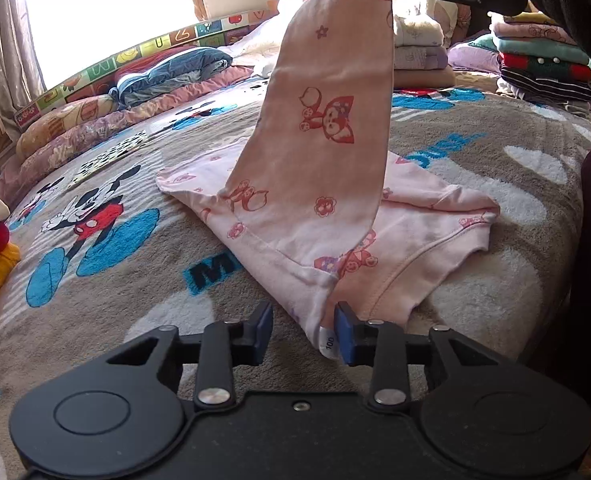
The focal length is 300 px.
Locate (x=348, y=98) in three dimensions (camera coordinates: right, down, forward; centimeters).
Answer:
(3.2, -8.8, 16.9)

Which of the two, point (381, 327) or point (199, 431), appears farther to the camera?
point (381, 327)

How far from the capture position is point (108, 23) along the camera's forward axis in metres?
1.10

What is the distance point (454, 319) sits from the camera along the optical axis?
0.14 metres

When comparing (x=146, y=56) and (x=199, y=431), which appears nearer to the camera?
(x=199, y=431)

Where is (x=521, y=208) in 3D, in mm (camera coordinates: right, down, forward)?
(183, -26, 190)

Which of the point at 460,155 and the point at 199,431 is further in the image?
the point at 460,155

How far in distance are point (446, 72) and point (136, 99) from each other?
116.9 cm

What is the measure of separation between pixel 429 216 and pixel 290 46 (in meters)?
0.17

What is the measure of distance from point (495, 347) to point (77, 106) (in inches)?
61.84

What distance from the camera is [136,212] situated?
0.32 meters

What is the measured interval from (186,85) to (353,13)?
3.959ft

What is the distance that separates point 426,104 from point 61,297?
21.51 inches

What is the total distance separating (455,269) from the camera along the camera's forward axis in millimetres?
164

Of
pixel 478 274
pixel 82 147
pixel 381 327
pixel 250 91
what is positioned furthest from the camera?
pixel 82 147

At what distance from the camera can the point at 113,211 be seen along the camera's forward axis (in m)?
0.34

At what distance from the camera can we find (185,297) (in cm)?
18.8

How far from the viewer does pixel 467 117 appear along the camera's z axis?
0.34m

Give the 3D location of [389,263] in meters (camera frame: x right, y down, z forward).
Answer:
(0.057, 0.014, 0.175)

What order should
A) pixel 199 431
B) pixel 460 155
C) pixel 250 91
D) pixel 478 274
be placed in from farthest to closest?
pixel 250 91, pixel 460 155, pixel 478 274, pixel 199 431

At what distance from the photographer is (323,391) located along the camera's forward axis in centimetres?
12.6

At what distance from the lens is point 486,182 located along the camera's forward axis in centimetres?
22.4

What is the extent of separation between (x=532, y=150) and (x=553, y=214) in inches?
4.69
